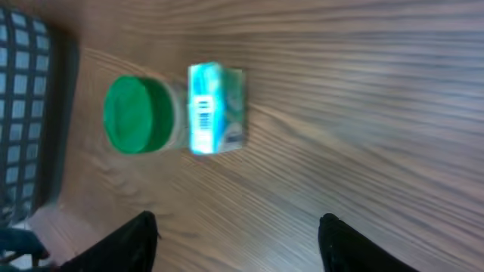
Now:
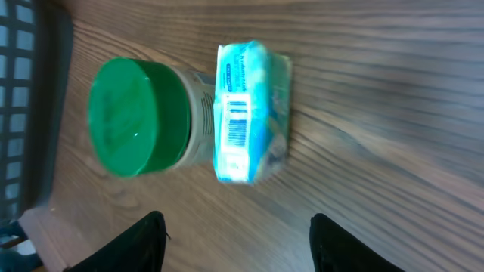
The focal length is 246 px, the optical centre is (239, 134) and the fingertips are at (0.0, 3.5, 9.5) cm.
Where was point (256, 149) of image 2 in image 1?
[216, 131]
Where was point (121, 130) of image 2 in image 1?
[127, 123]
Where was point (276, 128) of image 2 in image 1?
[231, 118]
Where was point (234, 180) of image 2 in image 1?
[204, 152]
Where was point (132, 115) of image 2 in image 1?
[135, 113]
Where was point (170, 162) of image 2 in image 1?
[162, 143]
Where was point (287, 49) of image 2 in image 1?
[241, 65]
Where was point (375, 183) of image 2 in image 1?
[305, 155]
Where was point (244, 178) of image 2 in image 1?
[210, 150]
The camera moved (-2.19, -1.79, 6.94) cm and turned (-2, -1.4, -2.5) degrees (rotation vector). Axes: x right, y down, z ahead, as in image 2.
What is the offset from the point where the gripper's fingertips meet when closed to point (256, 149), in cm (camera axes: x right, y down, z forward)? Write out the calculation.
In image 1: (216, 131)
Lens distortion: small
Without the rotation = (216, 131) rotated by (2, 1.4, 2.5) degrees = (222, 122)
Shift in x = 222 - 256 = -34 px
Pixels from centre = 222 - 239 = -17 px
Depth = (focal length * move right - pixels from centre * move ahead) / shift = (246 * (-2.19) - (-17) * 6.94) / (-34) = (-538.74 - (-117.98)) / (-34) = -420.76 / (-34) = 12.4 cm
Right of the camera = (x - centre x) * depth / focal length = (256 - 239) * 12.4 / 246 = 0.9 cm
Down from the camera = (y - centre y) * depth / focal length = (149 - 134) * 12.4 / 246 = 0.8 cm
Offset = (right, down, depth) - fingertips = (0.9, 0.8, 12.4) - (0.0, 3.5, 9.5) = (0.9, -2.7, 2.9) cm
Between the fingers? no
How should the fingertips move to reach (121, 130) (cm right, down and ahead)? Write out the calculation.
In image 1: (127, 123)
Lens distortion: small
Without the rotation = (127, 123) rotated by (2, 1.4, 2.5) degrees = (135, 110)
Shift in y = 110 - 130 = -20 px
Pixels from centre = 110 - 134 = -24 px
Depth = (focal length * move down - pixels from centre * move ahead) / shift = (246 * (-1.79) - (-24) * 6.94) / (-20) = (-440.34 - (-166.56)) / (-20) = -273.78 / (-20) = 13.7 cm
Right of the camera = (x - centre x) * depth / focal length = (121 - 239) * 13.7 / 246 = -6.6 cm
Down from the camera = (y - centre y) * depth / focal length = (130 - 134) * 13.7 / 246 = -0.2 cm
Offset = (right, down, depth) - fingertips = (-6.6, -0.2, 13.7) - (0.0, 3.5, 9.5) = (-6.6, -3.7, 4.2) cm
Between the fingers? no
